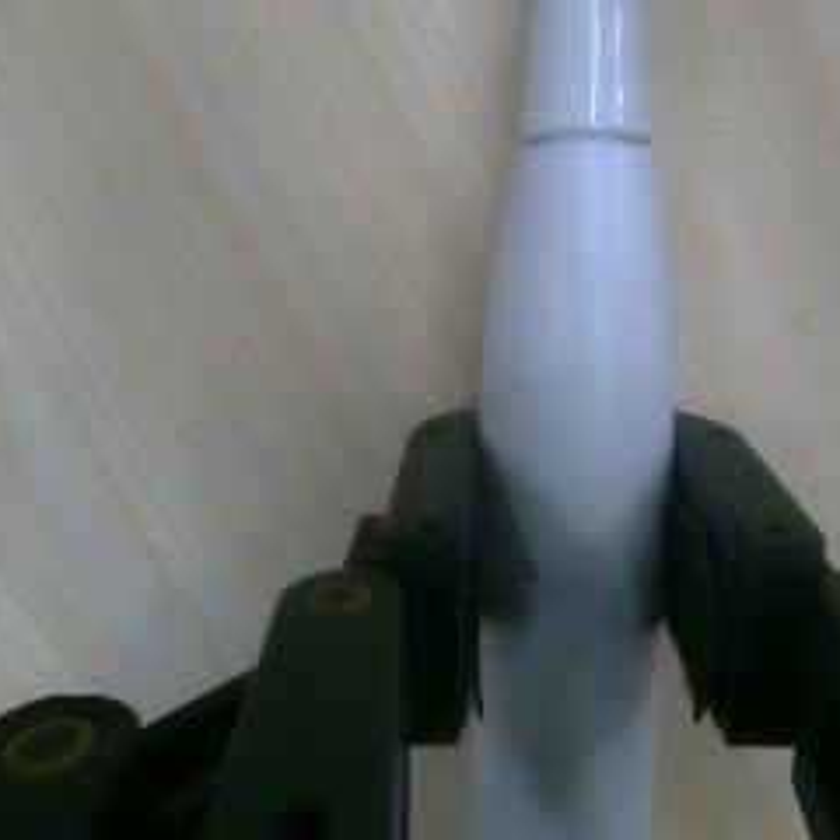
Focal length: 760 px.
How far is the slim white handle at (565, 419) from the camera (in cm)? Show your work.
Actual span ≈ 2.1 cm
Edges: (480, 418), (669, 421)
Span in the image = √((669 − 480)² + (421 − 418)²) = 189 px
Distance from the camera = focal length × actual span / span in the image = 760 × 2.1 / 189 = 8.4 cm
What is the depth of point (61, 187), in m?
0.10
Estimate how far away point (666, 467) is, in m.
0.09
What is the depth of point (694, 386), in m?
0.12
